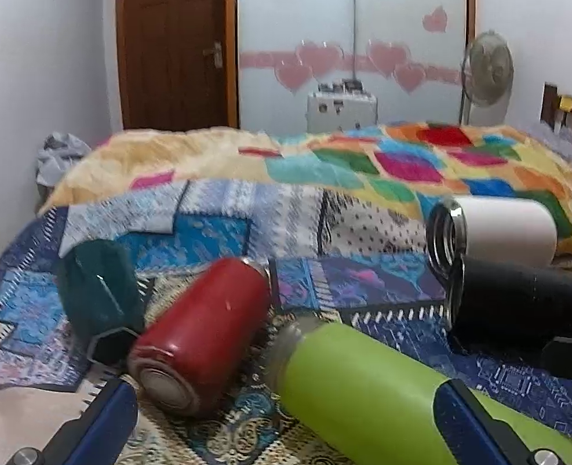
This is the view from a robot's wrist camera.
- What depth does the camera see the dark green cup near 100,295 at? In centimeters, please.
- Around 22.5 cm
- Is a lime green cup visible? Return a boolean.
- True
